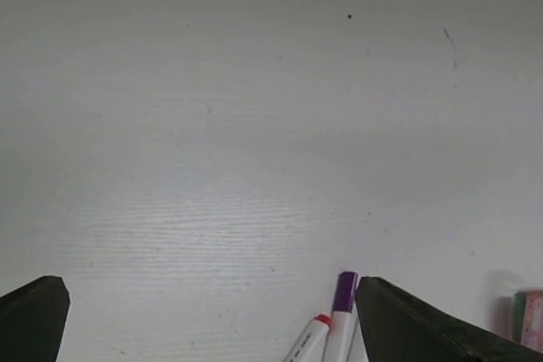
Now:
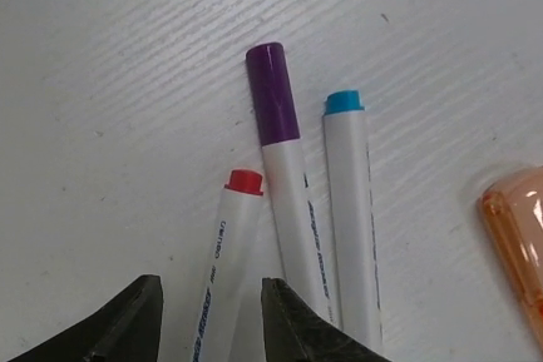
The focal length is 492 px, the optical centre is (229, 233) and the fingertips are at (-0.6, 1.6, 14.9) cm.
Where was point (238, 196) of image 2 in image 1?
[321, 324]
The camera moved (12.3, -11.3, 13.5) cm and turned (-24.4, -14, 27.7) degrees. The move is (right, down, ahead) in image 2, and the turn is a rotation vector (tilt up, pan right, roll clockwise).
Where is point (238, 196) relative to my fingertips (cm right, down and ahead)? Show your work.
Match in image 1: (321, 324)
Lens distortion: small
Without the rotation = (321, 324) rotated by (24.4, 14, -27.7) degrees = (439, 24)
Parallax in x = 439 − 238 = 201 px
Pixels from centre = 439 − 229 = 210 px
Depth = (focal length × move right − pixels from centre × move ahead) / parallax = (492 × 12.3 − 210 × 13.5) / 201 = (6051.6 − 2835) / 201 = 3216.6 / 201 = 16.0 cm
Right of the camera = (x − centre x) × depth / focal length = (238 − 229) × 16.0 / 492 = 0.3 cm
Down from the camera = (y − centre y) × depth / focal length = (196 − 233) × 16.0 / 492 = -1.2 cm
From the fingertips = (right, down, depth) − fingertips = (0.3, -1.2, 16.0) − (-0.6, 1.6, 14.9) = (0.9, -2.8, 1.1) cm
Would the fingertips close on that exact spot? no
